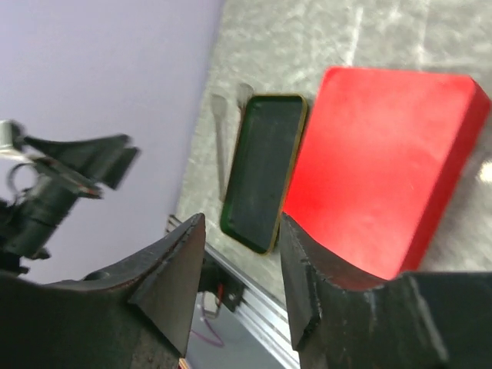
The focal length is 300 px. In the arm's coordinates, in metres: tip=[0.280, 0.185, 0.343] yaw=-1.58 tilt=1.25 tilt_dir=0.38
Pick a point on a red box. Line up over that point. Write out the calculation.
Red box: at (388, 141)
Spot straight below the gripper: (459, 233)
Gap right in the image ≈ -0.041 m
Gap up in the image ≈ 0.110 m
Image right, in the arm's axes = (cos(yaw), sin(yaw)) = (cos(-1.58), sin(-1.58)) = (-0.009, -1.000)
Image up, in the arm's axes = (-sin(yaw), cos(yaw)) = (1.000, -0.009)
Move = gap right × image right + gap up × image up = -0.041 × (-0.009, -1.000) + 0.110 × (1.000, -0.009) = (0.110, 0.040) m
Goal = tip + move = (0.280, 0.185) + (0.110, 0.040) = (0.390, 0.225) m
Distance to move = √(0.110² + 0.040²) = 0.117 m
Lined up already (within 0.02 m)? 0.117 ≥ 0.02, so no
